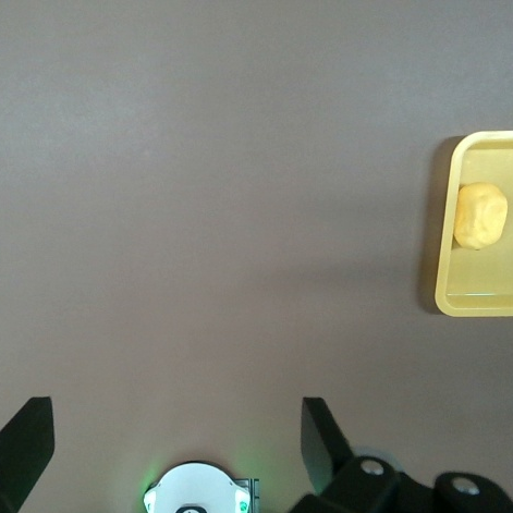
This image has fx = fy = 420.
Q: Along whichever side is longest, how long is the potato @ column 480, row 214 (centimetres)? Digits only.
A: 8.8
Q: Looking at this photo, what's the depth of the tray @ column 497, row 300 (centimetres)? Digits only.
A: 63.0
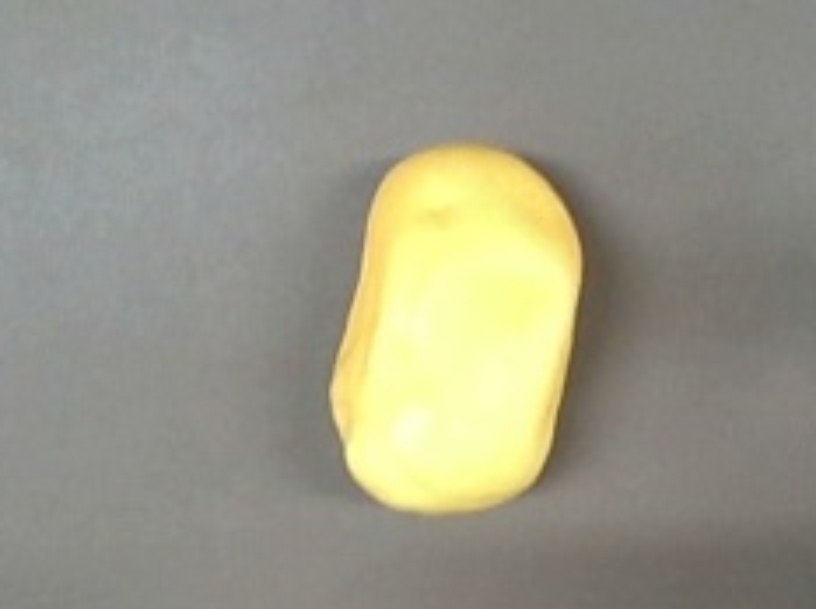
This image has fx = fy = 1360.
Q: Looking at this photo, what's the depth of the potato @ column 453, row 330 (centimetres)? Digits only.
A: 31.4
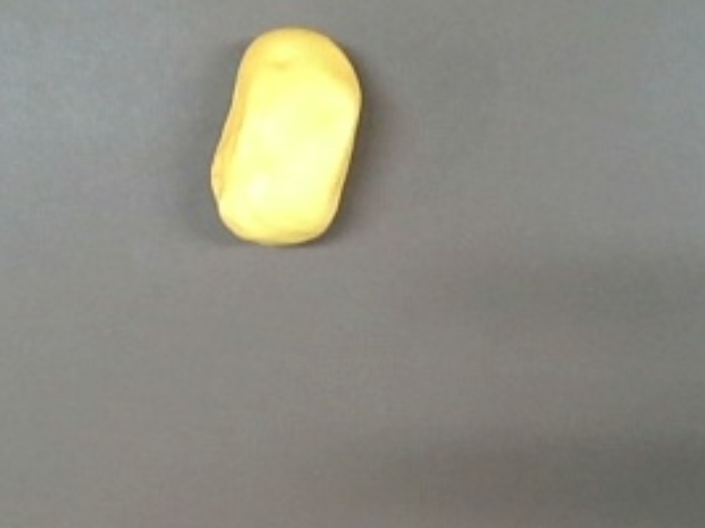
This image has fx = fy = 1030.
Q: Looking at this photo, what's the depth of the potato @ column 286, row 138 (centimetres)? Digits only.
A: 41.9
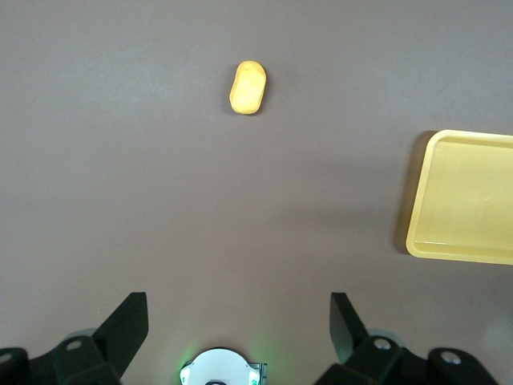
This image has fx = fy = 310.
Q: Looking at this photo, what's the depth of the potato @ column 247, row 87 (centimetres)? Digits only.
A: 53.7
